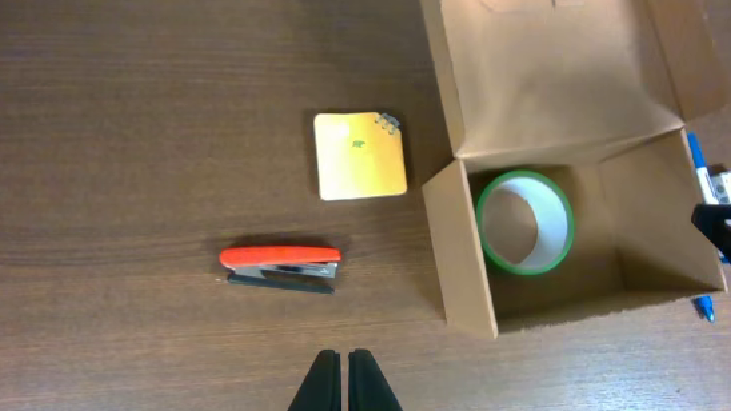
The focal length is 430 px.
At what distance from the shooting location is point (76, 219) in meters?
0.369

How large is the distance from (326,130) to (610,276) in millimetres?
316

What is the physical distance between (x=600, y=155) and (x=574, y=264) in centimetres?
10.8

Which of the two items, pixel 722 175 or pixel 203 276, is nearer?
pixel 203 276

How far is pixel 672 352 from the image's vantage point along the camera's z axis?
0.433m

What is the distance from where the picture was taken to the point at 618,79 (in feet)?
1.183

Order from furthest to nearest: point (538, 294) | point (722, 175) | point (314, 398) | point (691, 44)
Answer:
point (722, 175)
point (538, 294)
point (691, 44)
point (314, 398)

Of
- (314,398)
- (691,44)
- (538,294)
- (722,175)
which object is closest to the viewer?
(314,398)

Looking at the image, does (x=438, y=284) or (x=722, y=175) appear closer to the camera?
(x=438, y=284)

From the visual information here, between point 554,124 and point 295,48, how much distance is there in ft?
0.820

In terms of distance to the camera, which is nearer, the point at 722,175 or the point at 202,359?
the point at 202,359

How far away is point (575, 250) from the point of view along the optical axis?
1.425 feet

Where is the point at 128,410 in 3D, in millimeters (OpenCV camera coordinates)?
(-199, 172, 349)

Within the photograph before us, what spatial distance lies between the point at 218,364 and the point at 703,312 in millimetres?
479

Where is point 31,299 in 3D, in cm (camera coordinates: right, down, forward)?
(-28.4, 8.0, 35.3)

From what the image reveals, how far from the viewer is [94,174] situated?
378 mm

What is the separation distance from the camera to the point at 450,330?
0.403m

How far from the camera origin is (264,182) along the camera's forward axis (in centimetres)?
40.1

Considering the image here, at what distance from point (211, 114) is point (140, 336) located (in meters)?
0.209

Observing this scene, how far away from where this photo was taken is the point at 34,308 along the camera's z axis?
351mm

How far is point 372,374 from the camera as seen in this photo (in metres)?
0.078

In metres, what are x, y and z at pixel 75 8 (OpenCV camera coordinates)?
(-0.275, -0.187, 0.402)

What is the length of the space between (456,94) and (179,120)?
25.1cm
